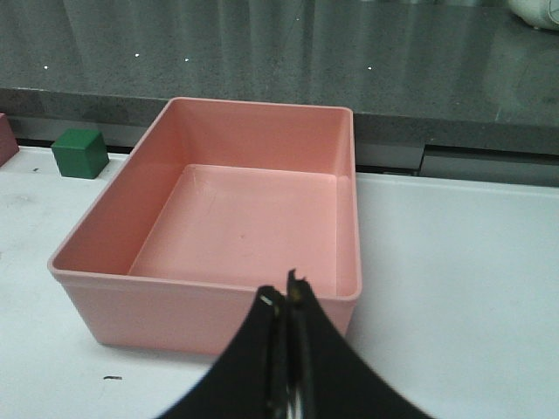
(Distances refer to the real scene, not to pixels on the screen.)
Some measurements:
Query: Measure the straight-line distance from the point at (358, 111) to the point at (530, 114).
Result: 8.9 inches.
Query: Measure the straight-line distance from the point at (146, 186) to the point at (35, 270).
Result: 5.7 inches.
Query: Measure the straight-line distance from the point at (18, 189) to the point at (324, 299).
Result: 18.5 inches.
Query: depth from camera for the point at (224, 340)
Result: 14.4 inches.
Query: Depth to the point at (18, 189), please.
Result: 22.7 inches.
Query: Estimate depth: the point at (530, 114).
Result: 22.5 inches.
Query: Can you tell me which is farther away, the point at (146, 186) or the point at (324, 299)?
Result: The point at (146, 186).
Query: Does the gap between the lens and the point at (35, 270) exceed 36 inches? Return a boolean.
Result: False
